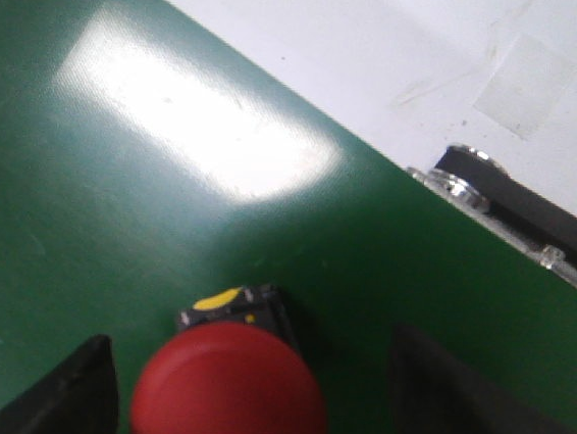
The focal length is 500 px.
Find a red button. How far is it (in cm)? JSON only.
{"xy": [229, 413], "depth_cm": 10.1}
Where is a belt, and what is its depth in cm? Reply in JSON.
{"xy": [79, 183], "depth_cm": 17.0}
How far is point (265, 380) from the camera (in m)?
0.10
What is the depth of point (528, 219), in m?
0.18
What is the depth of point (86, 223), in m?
0.17
